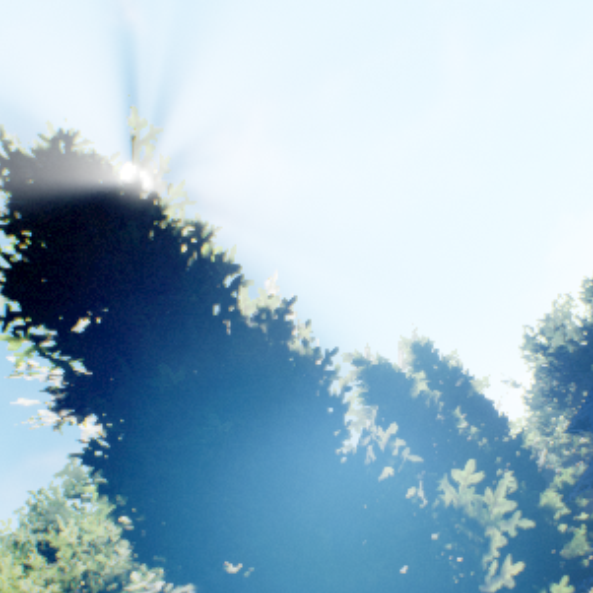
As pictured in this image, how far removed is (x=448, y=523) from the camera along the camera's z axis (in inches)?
351

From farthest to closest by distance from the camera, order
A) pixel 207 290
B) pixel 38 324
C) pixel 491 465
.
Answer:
1. pixel 491 465
2. pixel 38 324
3. pixel 207 290

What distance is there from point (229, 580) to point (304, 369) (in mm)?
3478

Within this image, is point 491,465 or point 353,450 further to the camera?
point 491,465

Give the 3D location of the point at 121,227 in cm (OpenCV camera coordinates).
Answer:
(-341, -125, 1370)

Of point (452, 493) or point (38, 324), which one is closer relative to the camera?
point (452, 493)

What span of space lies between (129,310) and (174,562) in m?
4.50

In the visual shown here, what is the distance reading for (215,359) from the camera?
10.2m

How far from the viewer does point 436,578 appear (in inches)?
340

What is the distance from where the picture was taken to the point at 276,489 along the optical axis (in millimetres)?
9719

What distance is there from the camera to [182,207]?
44.3 feet

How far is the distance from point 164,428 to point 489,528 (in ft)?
18.8

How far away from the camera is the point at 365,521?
9181 mm

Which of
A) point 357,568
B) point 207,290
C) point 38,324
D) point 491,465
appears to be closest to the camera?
point 357,568

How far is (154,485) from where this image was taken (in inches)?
382

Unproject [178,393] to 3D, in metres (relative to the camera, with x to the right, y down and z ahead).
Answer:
(-1.78, 1.57, 10.06)

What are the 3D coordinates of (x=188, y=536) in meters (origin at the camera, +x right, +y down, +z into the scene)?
(-1.55, 3.55, 9.11)

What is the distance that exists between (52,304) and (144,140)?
485 centimetres

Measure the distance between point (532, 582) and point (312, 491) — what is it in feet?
61.1

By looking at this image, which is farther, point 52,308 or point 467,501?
point 52,308

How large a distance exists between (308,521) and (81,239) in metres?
7.06

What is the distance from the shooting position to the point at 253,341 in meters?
9.79

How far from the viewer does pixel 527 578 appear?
82.7ft
